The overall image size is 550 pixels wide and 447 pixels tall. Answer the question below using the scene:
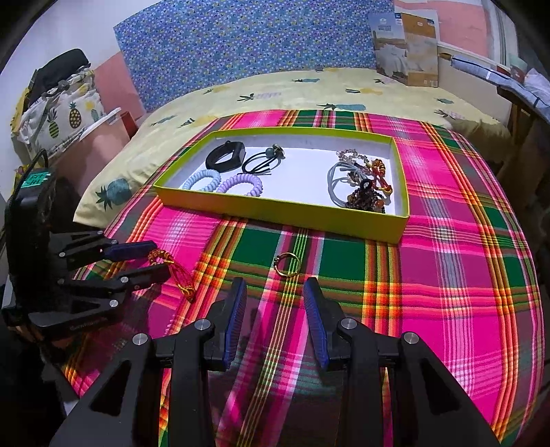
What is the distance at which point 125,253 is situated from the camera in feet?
0.573

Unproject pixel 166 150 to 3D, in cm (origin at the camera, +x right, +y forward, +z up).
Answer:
(-33.1, 56.3, 24.9)

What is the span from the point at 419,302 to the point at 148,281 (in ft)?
0.726

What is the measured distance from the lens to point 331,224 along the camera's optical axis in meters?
0.173

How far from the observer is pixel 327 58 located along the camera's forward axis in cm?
106.3

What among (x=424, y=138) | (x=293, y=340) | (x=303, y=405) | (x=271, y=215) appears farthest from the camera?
(x=424, y=138)

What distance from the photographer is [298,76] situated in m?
1.056

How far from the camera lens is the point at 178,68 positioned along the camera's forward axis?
0.995 meters

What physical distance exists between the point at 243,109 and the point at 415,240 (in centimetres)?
77.0

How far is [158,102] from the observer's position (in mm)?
1145

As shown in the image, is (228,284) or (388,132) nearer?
(228,284)

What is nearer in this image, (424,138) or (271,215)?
(271,215)

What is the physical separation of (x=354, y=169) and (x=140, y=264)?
10.47 inches

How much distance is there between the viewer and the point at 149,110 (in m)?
1.165

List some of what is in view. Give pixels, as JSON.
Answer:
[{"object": "gold ring", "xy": [287, 264]}]

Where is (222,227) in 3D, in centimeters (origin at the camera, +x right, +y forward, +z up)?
(-5.2, 21.0, 0.4)

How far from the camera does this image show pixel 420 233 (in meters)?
0.165

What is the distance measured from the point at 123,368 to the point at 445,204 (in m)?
0.290
